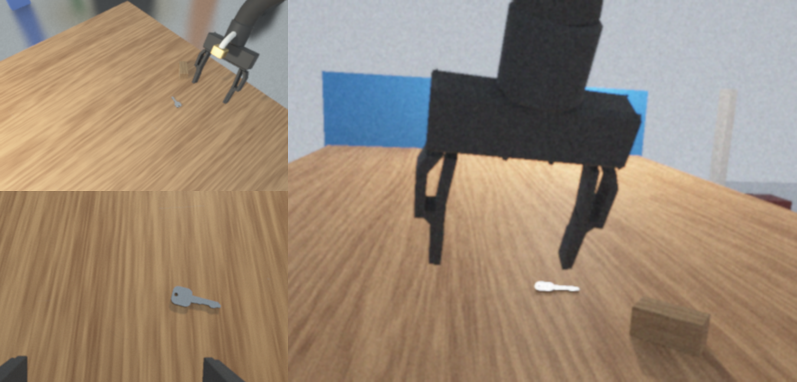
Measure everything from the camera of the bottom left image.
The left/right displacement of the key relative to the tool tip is 7.0 cm right.
